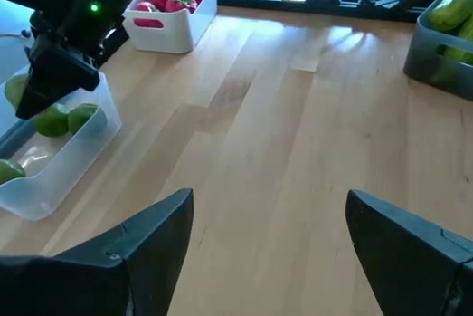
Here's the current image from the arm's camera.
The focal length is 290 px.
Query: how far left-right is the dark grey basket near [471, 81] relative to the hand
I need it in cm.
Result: right by 31.2 cm
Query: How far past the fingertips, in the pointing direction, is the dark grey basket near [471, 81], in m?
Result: approx. 0.321 m
